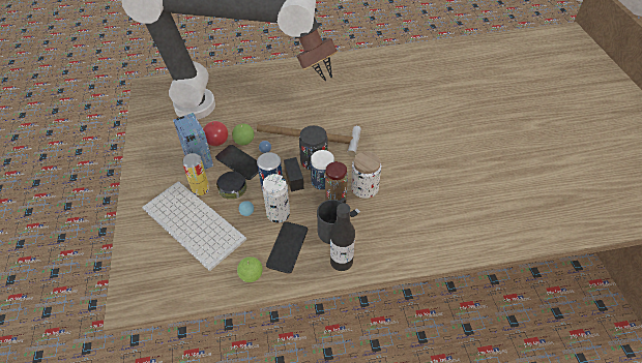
**closest to cam between the keyboard at (195, 224) and the spot at pixel (49, 157)?**
Closer: the keyboard at (195, 224)

**Estimate the camera's range to the can at (231, 184). No need to be exact.**
1.4 m from the camera.

**For this image, is the camera closer to the spot at pixel (263, 314) or not, when compared with the spot at pixel (209, 164)?**
no

**Tell me the distance from the camera to the jar at (312, 143). No need to be exact.**
Roughly 1.4 m.

**What is the distance between the camera and the spot at pixel (132, 4)? No need to be exact.**
The depth is 1.3 m.

